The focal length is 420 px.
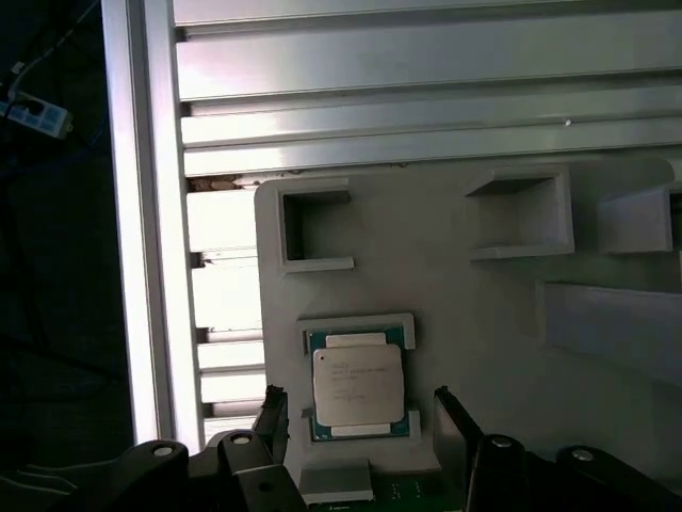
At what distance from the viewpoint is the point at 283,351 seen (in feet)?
0.708

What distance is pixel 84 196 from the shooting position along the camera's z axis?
1.047 metres

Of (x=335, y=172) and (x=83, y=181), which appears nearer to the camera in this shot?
(x=335, y=172)

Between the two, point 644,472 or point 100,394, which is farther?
point 100,394

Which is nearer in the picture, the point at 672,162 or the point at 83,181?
the point at 672,162

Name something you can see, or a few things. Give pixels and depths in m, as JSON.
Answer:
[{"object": "cpu", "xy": [358, 383], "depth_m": 0.201}, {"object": "grey holder plate", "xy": [478, 341], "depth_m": 0.216}]

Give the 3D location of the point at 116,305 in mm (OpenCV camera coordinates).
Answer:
(-556, 104, 1051)

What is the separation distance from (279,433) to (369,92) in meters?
0.174

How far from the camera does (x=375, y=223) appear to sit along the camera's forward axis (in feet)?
0.709

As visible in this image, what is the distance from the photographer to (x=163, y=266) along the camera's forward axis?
0.730 feet

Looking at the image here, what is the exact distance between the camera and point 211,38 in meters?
0.224

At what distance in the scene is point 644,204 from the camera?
0.187 metres

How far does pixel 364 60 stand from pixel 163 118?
11.0 cm

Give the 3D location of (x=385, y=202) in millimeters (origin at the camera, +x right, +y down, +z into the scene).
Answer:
(24, -32, 216)

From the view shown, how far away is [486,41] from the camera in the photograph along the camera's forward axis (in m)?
0.221

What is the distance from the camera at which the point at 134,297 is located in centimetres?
22.1

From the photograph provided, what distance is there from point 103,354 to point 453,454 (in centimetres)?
113.8

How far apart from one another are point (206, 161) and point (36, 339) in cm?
111.0
